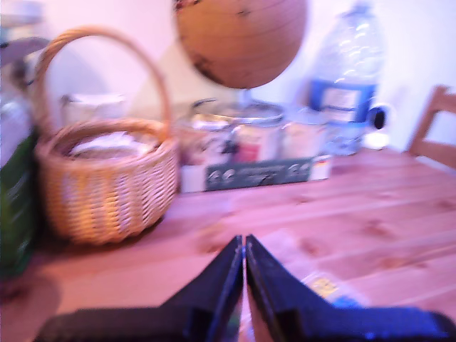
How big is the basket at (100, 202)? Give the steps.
Actual span ≈ 26.7 cm
Edges: (87, 27), (121, 239)
Span in pixels = √((121 − 87)² + (239 − 27)²) = 215 px
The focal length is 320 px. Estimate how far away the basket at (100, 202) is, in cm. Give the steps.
Depth = focal length × actual span ÷ span in pixels = 320 × 26.7 ÷ 215 = 39.7 cm
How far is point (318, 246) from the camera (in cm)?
45.1
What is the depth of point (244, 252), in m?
0.117
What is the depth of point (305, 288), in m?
0.089
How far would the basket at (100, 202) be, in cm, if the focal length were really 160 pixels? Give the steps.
Depth = focal length × actual span ÷ span in pixels = 160 × 26.7 ÷ 215 = 19.9 cm
